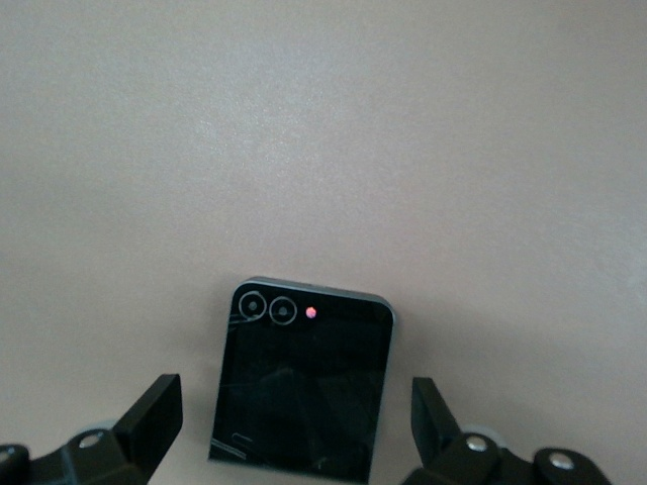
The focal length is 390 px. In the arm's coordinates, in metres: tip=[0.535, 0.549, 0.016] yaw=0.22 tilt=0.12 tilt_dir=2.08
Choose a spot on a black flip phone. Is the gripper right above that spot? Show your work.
Black flip phone: pixel (304, 363)
Going straight down, the gripper lands at: (301, 382)
Error right in the picture ~ 0.001 m
Error up in the picture ~ 0.009 m
Picture right, in the arm's axes = (cos(yaw), sin(yaw)) = (cos(0.22), sin(0.22)) = (0.976, 0.218)
Picture up, in the arm's axes = (-sin(yaw), cos(yaw)) = (-0.218, 0.976)
Move = error right * picture right + error up * picture up = 0.001 * (0.976, 0.218) + 0.009 * (-0.218, 0.976) = (-0.001, 0.009) m
Target = tip + move = (0.535, 0.549) + (-0.001, 0.009) = (0.534, 0.558) m
Distance to move = sqrt((-0.001)**2 + 0.009**2) = 0.009 m
Lined up (within 0.02 m)? 0.009 < 0.02, so yes
